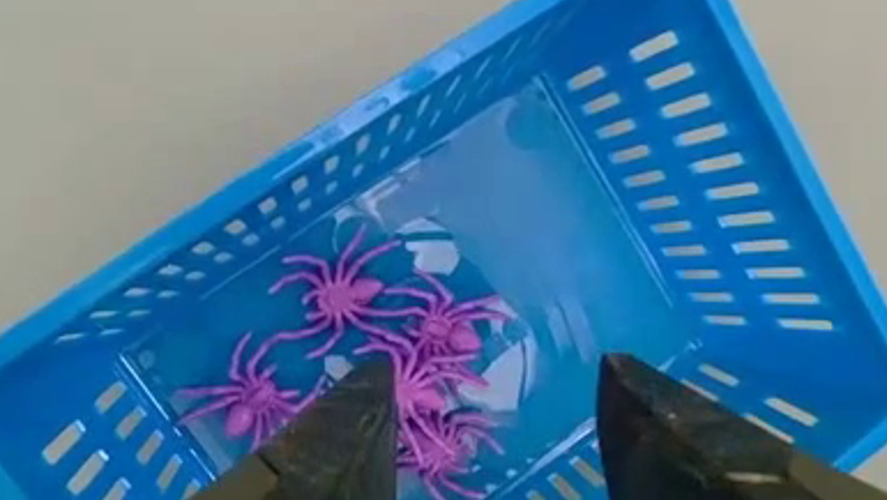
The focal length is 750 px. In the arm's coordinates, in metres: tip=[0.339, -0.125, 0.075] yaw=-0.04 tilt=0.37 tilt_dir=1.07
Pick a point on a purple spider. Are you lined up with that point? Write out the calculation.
Purple spider: pixel (342, 293)
Where the gripper would land: (409, 341)
Error right in the picture ≈ -0.017 m
Error up in the picture ≈ 0.012 m
Picture right, in the arm's axes = (cos(yaw), sin(yaw)) = (cos(-0.04), sin(-0.04)) = (0.999, -0.040)
Picture up, in the arm's axes = (-sin(yaw), cos(yaw)) = (0.040, 0.999)
Move = error right * picture right + error up * picture up = -0.017 * (0.999, -0.040) + 0.012 * (0.040, 0.999) = (-0.017, 0.013) m
Goal = tip + move = (0.339, -0.125) + (-0.017, 0.013) = (0.322, -0.112) m
Distance to move = sqrt((-0.017)^2 + 0.013^2) = 0.021 m
Lined up (within 0.02 m)? 0.021 >= 0.02, so no
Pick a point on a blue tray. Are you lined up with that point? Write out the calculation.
Blue tray: pixel (577, 162)
Where the gripper would land: (409, 341)
Error right in the picture ≈ 0.042 m
Error up in the picture ≈ 0.045 m
Picture right, in the arm's axes = (cos(yaw), sin(yaw)) = (cos(-0.04), sin(-0.04)) = (0.999, -0.040)
Picture up, in the arm's axes = (-sin(yaw), cos(yaw)) = (0.040, 0.999)
Move = error right * picture right + error up * picture up = 0.042 * (0.999, -0.040) + 0.045 * (0.040, 0.999) = (0.044, 0.043) m
Goal = tip + move = (0.339, -0.125) + (0.044, 0.043) = (0.383, -0.082) m
Distance to move = sqrt(0.044^2 + 0.043^2) = 0.062 m
Lined up (within 0.02 m)? 0.062 >= 0.02, so no
